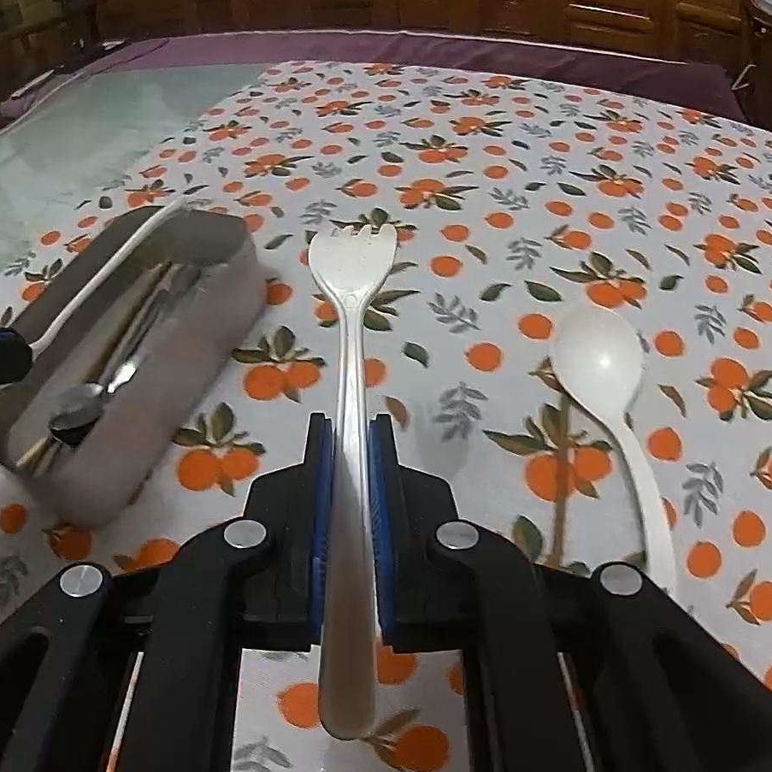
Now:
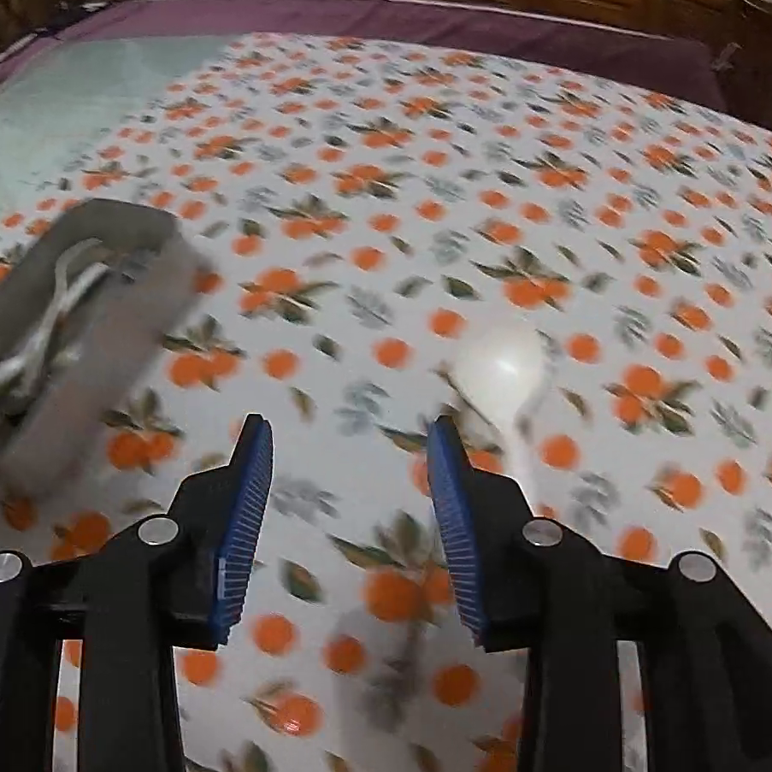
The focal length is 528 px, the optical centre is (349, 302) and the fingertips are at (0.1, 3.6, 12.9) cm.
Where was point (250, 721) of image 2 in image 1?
[365, 759]
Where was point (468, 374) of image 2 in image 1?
[566, 373]
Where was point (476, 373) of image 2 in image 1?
[574, 372]
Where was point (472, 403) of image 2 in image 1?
[576, 401]
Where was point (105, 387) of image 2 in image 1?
[171, 404]
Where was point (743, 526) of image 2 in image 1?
out of view
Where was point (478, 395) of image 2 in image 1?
[580, 393]
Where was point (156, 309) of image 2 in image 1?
[225, 321]
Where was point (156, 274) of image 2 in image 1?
[223, 285]
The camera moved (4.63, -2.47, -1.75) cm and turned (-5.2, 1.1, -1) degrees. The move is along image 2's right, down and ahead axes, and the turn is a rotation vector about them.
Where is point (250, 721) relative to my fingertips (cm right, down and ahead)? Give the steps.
Same point in image 1: (365, 759)
Lens distortion: too large to triangulate
Estimated depth: about 18.2 cm
Right of the camera: about -4.5 cm
Down from the camera: about 19.2 cm
Offset = (right, down, depth) - fingertips = (-4.5, 19.2, 18.2) - (0.1, 3.6, 12.9) = (-4.6, 15.6, 5.3) cm
If I closed now, would that point be between the fingertips? no
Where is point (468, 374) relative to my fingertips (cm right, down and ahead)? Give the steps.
Same point in image 1: (566, 373)
Lens distortion: too large to triangulate
Estimated depth: about 27.9 cm
Right of the camera = (x - centre x) * depth / focal length = (468 - 349) * 27.9 / 528 = 6.3 cm
Down from the camera = (y - centre y) * depth / focal length = (374 - 302) * 27.9 / 528 = 3.8 cm
Offset = (right, down, depth) - fingertips = (6.3, 3.8, 27.9) - (0.1, 3.6, 12.9) = (6.2, 0.2, 15.0) cm
If I closed now, would that point be between the fingertips? no
